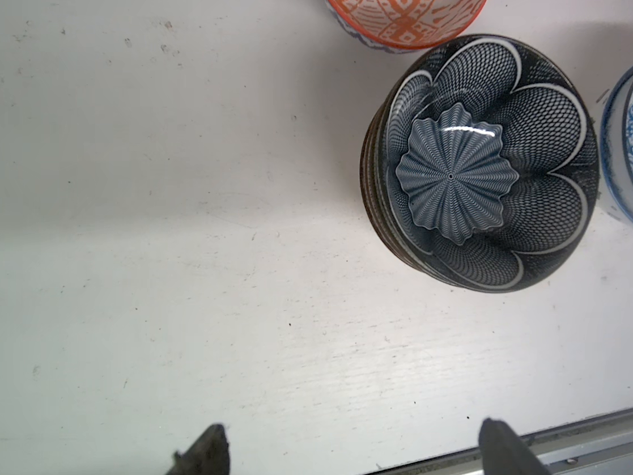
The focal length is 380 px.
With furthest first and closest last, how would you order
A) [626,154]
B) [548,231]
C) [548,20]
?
[548,20] → [626,154] → [548,231]

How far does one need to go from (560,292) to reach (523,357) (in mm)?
58

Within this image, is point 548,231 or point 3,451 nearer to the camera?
point 548,231

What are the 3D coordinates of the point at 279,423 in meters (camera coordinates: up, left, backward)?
(-0.119, 0.023, -0.272)

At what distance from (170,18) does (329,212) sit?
0.159 meters

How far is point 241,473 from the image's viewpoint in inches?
10.65

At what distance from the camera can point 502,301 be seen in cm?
28.2

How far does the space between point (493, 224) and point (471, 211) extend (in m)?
0.014

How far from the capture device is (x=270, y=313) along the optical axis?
269mm

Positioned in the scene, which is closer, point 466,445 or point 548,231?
point 548,231

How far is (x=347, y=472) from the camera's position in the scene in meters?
0.277

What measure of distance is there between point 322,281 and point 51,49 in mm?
219

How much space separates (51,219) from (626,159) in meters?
0.355

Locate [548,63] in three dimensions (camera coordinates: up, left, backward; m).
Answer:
(0.079, -0.112, -0.170)

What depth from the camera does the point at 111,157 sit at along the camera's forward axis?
0.851 feet

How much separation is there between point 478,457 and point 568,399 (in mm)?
86

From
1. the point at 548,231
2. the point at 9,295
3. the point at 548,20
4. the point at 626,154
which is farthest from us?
the point at 548,20

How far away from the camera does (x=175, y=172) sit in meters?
0.263

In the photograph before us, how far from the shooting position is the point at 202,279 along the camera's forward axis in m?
0.265

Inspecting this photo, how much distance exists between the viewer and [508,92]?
7.50 inches

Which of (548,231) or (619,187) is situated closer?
(548,231)

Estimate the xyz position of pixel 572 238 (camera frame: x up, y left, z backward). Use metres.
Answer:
(-0.001, -0.126, -0.174)

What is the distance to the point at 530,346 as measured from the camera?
285mm
